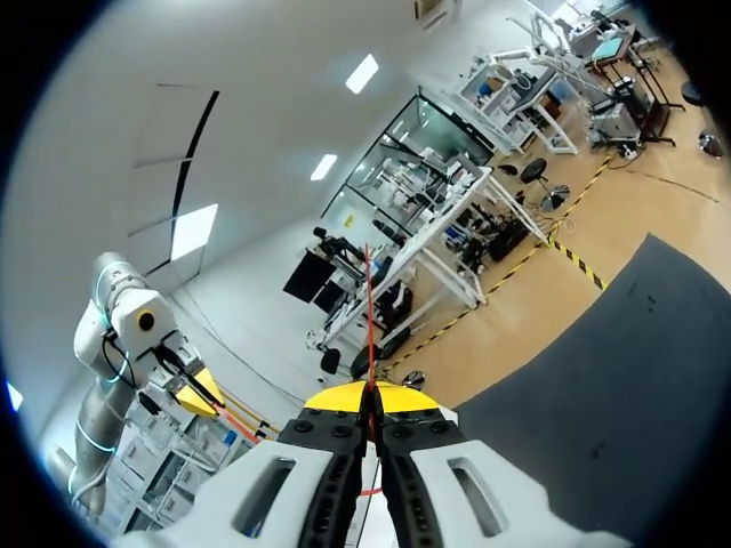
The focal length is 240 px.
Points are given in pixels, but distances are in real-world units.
The spot at pixel <347, 250> and the spot at pixel <505, 383> are 3.22 metres apart.
From the lens, the spot at pixel <481, 320> is about 1.73 metres away.
From the lens, the spot at pixel <211, 249> is about 2.78 metres away.
The distance of the spot at pixel <481, 320> from the spot at pixel <499, 376> is about 0.60 metres.
Of the spot at pixel <499, 376> and the spot at pixel <335, 210>, nearest the camera position is the spot at pixel <499, 376>.
The actual distance between the spot at pixel <416, 183> and the spot at pixel <211, 249> is close to 2.83 metres.
Out of the spot at pixel <347, 250> and the spot at pixel <416, 183>, closest to the camera is the spot at pixel <416, 183>.
The spot at pixel <505, 383> lies at roughly 0.33 metres from the camera.
